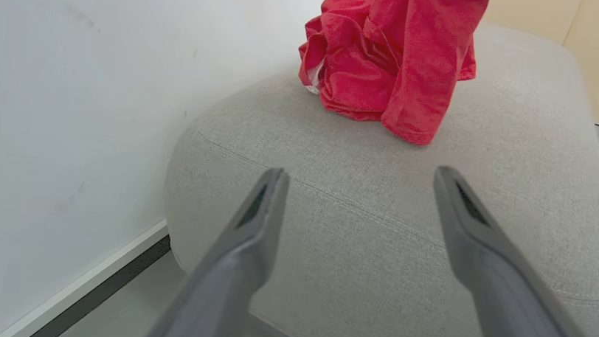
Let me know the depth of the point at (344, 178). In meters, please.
0.389 m, roughly.
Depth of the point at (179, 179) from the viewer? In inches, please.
Estimated at 18.8 in.
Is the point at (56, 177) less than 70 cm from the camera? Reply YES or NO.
YES
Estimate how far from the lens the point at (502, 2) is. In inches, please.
Around 48.7 in.
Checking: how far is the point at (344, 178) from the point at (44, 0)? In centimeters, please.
That's roughly 37.0 cm.
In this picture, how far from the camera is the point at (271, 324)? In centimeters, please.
Approximately 49.6 cm.
